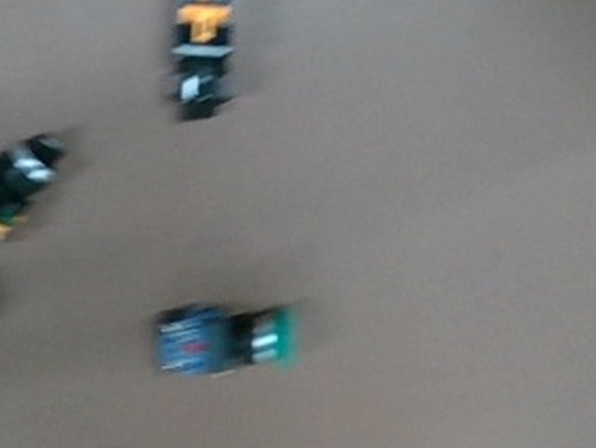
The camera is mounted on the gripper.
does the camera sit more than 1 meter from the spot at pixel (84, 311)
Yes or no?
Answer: no
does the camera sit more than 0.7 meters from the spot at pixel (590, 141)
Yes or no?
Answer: no
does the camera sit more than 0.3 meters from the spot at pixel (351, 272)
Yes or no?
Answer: yes
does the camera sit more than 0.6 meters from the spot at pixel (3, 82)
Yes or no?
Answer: no
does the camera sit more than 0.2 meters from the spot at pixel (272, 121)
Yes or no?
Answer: yes
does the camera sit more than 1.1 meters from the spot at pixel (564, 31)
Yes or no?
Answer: no
